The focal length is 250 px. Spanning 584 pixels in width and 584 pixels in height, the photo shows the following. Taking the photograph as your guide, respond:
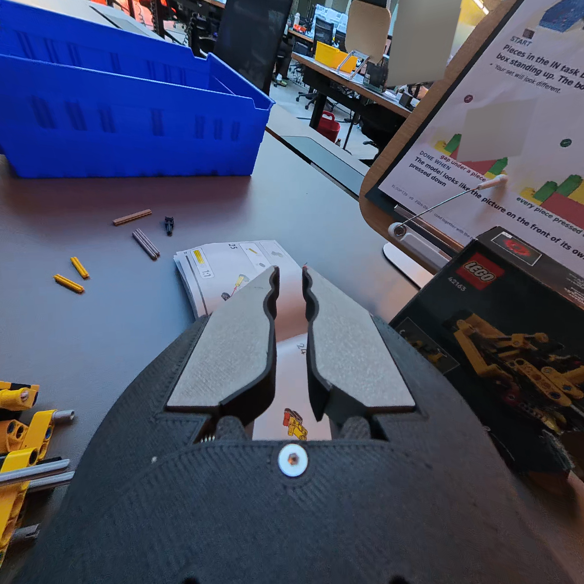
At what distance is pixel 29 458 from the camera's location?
105 millimetres

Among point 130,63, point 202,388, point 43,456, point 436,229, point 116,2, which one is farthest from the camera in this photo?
point 116,2

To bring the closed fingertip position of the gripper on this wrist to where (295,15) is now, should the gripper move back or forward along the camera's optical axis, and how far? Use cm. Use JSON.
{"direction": "forward", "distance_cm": 450.8}

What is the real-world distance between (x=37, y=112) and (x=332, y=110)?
5161 mm

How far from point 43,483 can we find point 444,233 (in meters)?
0.325

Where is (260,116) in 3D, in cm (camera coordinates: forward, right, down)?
(31.5, -4.1, -22.6)

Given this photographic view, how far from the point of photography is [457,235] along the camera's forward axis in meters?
0.234

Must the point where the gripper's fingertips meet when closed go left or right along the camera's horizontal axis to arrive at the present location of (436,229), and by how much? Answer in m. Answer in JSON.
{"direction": "right", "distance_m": 0.143}

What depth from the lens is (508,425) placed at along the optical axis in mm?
183

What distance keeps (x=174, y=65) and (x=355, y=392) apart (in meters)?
0.541

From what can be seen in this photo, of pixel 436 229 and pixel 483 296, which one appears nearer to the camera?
pixel 483 296

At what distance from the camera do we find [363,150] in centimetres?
332.6

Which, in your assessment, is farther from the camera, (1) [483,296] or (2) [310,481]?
(1) [483,296]

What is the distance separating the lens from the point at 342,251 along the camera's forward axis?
32.3cm

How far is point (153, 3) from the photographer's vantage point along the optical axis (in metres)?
3.173

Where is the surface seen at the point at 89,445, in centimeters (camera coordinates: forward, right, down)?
(5.6, -4.6, 3.5)

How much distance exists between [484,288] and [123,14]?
189.2cm

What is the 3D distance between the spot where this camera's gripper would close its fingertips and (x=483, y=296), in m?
0.132

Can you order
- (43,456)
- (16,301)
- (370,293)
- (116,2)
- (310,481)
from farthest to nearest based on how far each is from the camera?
(116,2) > (370,293) > (16,301) > (43,456) > (310,481)

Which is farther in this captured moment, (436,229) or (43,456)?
(436,229)

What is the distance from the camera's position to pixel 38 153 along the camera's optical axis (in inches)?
9.31

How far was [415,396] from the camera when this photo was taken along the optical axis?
67 millimetres

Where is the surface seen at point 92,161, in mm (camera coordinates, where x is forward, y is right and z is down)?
(264, -216, -141)

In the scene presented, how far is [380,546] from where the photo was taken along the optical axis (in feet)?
0.129

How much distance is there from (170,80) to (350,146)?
3.386 m

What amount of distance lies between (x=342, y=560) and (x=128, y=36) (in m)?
0.555

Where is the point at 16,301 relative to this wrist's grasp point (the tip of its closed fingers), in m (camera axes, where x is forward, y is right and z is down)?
(0.019, -0.193, 0.021)
